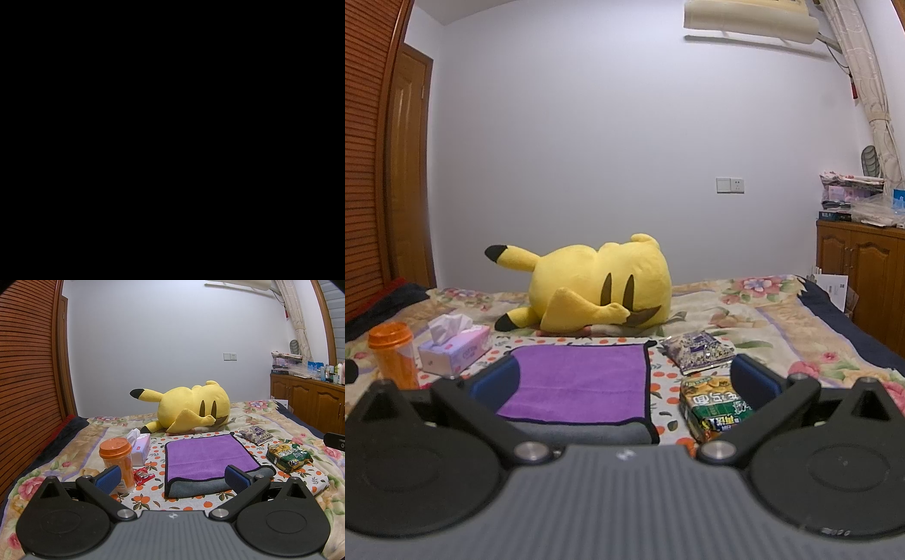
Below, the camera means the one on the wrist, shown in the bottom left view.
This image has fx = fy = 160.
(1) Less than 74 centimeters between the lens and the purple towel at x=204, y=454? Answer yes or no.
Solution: Yes.
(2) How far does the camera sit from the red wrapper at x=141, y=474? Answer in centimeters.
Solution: 45.9 centimeters.
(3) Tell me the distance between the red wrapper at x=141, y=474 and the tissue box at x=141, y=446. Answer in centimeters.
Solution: 11.1 centimeters.
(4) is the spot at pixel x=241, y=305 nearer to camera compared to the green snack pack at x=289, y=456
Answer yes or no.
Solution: No.
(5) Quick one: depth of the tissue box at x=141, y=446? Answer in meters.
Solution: 0.539 meters.
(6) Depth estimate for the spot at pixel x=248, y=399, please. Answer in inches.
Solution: 77.3 inches.
